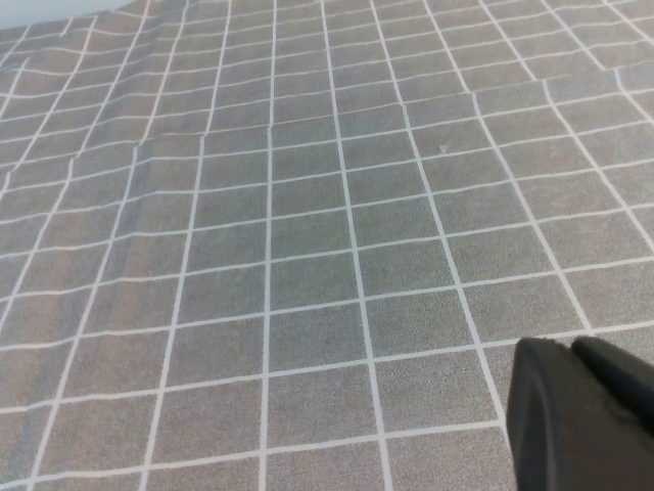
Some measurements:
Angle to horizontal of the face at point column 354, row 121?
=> Approx. 0 degrees
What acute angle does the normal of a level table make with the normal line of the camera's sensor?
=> Approx. 50 degrees
